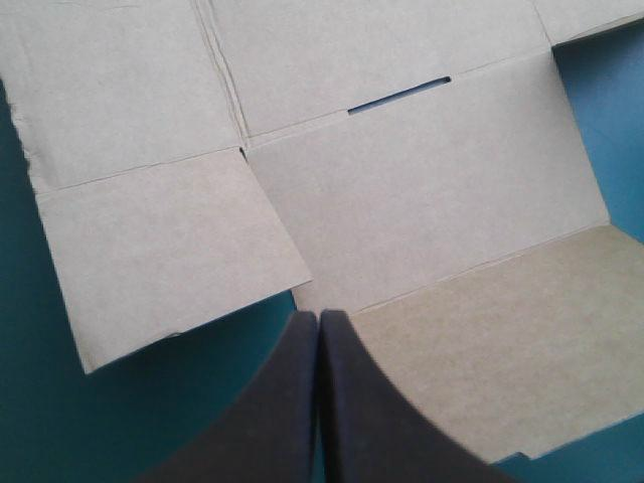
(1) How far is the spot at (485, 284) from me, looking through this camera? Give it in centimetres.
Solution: About 26.7 cm.
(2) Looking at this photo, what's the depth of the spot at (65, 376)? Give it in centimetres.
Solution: About 24.8 cm.
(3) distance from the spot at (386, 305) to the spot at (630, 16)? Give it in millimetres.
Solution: About 212 mm.
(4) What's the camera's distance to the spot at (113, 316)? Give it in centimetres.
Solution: About 18.8 cm.
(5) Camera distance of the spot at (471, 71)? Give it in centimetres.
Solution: About 27.5 cm.
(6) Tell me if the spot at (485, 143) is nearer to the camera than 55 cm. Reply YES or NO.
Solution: YES.
